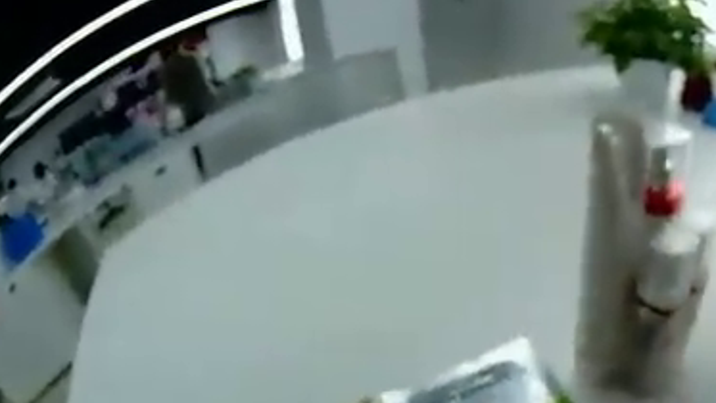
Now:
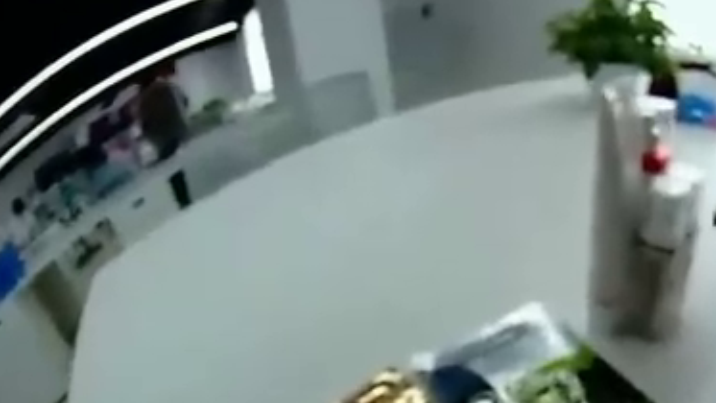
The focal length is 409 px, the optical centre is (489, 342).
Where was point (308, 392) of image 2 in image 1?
out of view
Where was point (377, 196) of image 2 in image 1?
[382, 193]
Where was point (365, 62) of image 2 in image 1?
[397, 39]
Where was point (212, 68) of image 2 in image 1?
[245, 34]
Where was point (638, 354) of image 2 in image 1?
out of view
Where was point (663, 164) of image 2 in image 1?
[672, 205]
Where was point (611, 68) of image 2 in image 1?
[643, 64]
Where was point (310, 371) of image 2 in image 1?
[288, 392]
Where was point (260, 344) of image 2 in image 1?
[246, 355]
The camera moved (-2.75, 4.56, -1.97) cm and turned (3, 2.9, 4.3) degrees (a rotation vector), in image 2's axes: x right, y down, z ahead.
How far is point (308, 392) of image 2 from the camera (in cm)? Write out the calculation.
Match in image 1: out of view, so can't triangulate
Depth ≈ 29.3 cm
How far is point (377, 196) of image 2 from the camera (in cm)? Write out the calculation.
Match in image 1: (382, 193)
Lens distortion: too large to triangulate
Depth ≈ 56.6 cm
